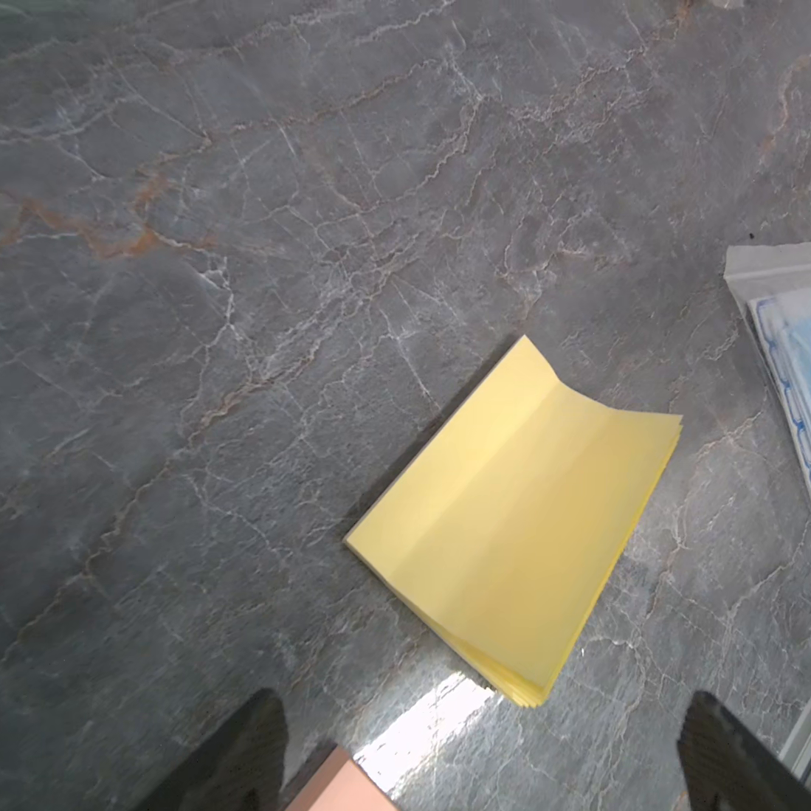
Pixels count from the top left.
Q: lateral offset of the thin yellow paper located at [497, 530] from the end effector's fingertips. Answer in cm. Use a full sentence.
Measured left/right from the fingertips, the thin yellow paper sits 0.7cm to the right.
Distance from the jaw tips to the thin yellow paper along the approach axis? Answer in cm. Use a full sentence.
In the gripper's forward direction, the gap from the tips to the thin yellow paper measures 7.7cm.
